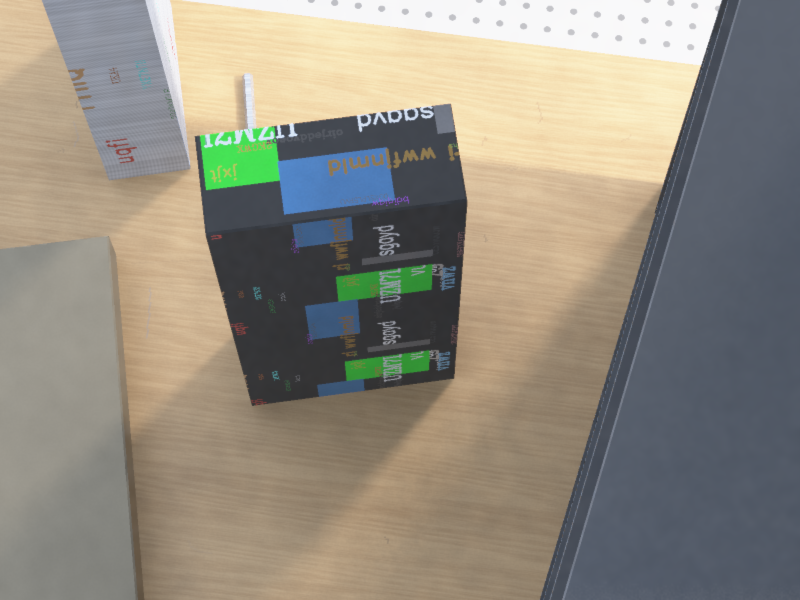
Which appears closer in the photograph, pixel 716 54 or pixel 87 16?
pixel 716 54

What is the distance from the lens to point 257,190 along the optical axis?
605 mm

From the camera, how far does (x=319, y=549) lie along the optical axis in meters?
0.76

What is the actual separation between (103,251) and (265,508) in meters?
0.13

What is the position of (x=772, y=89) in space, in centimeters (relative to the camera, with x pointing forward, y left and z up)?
(31.0, -6.5, 3.7)

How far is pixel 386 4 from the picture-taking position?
1.65 metres

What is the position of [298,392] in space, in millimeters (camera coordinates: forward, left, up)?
(768, 44, -40)

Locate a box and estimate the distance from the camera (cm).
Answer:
[338, 250], 62.8 cm

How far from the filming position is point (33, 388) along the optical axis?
2.483 ft

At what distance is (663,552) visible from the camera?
0.28m

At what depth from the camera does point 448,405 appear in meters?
0.78

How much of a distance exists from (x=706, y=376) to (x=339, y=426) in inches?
19.33

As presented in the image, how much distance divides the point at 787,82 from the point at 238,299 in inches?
14.65

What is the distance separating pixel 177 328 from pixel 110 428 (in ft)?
0.20

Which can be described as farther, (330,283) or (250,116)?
(250,116)

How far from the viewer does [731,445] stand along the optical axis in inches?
11.29

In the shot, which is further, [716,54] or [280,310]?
[280,310]

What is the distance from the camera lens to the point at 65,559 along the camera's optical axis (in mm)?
730
